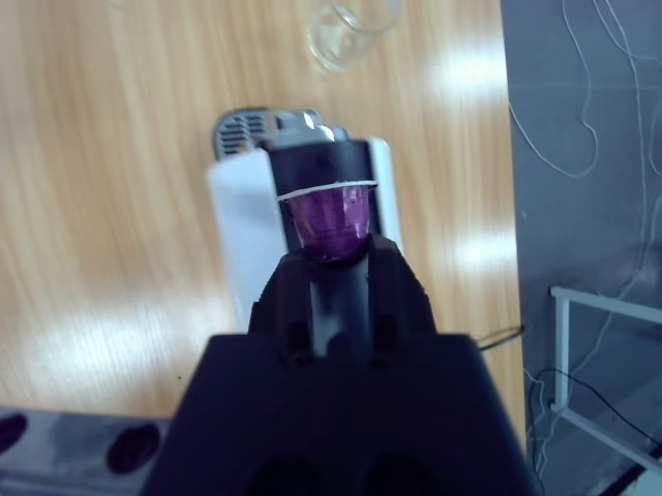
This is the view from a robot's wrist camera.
deeper of the spot at pixel x=587, y=121 and the spot at pixel x=359, y=113	The spot at pixel x=587, y=121
Euclidean distance the spot at pixel x=359, y=113 to the spot at pixel x=569, y=270	1.80 m
lens-to-spot at pixel x=357, y=151 distance	0.14 m
lens-to-spot at pixel x=569, y=270 distance	1.67 m
relative depth the spot at pixel x=570, y=455 wrt the spot at pixel x=509, y=193	1.43 m
distance camera to the spot at pixel x=559, y=243	1.60 m
distance from the spot at pixel x=570, y=455 to the spot at pixel x=357, y=151	2.59 m
